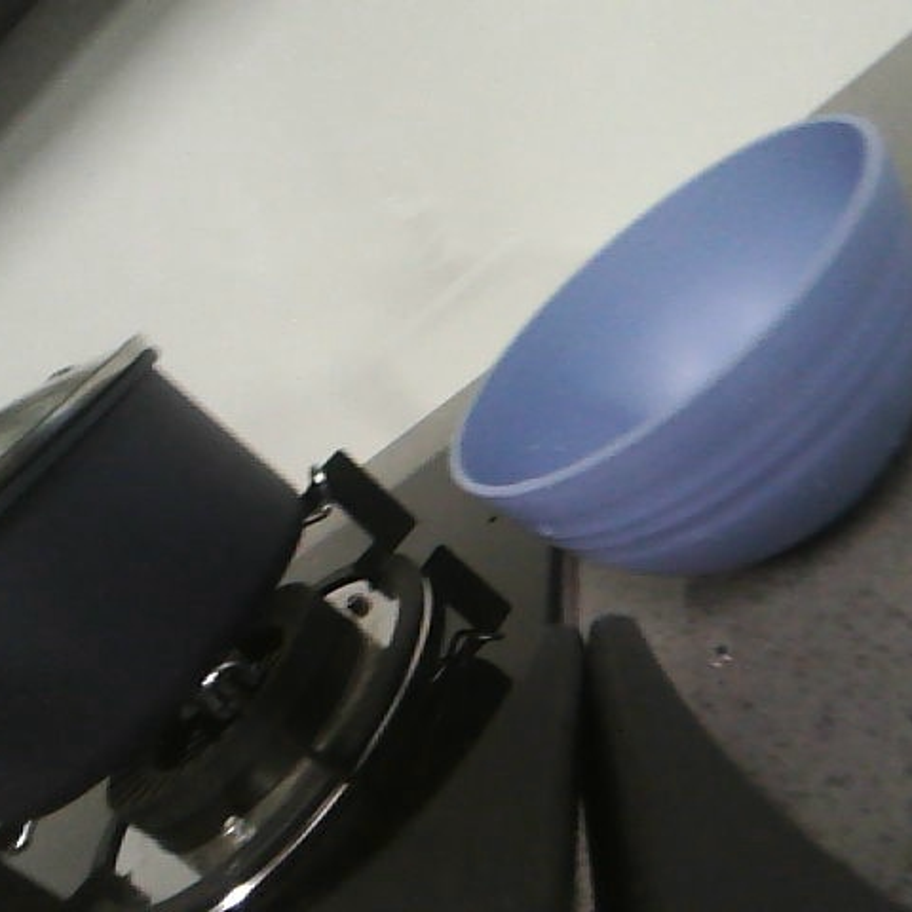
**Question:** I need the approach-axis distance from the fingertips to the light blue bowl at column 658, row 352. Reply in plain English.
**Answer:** Ignoring sideways offset, the light blue bowl at column 658, row 352 is ahead of the fingertips along the gripper's axis by 0.227 m.

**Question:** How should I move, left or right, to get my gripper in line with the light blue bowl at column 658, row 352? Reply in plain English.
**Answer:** With respect to the fingers, the light blue bowl at column 658, row 352 is located on the right.

